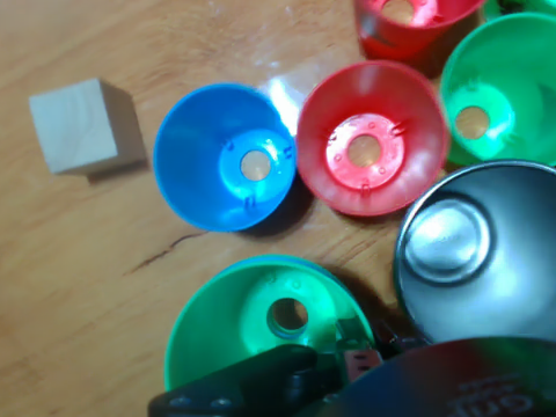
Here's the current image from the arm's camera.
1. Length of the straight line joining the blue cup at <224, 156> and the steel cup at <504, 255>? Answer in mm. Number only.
194
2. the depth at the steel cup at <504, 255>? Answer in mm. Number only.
331
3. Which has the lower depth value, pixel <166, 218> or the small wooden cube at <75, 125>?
small wooden cube at <75, 125>
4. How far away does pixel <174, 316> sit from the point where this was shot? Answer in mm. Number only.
378
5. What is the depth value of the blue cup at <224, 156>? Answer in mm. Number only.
364
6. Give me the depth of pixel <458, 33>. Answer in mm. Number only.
346
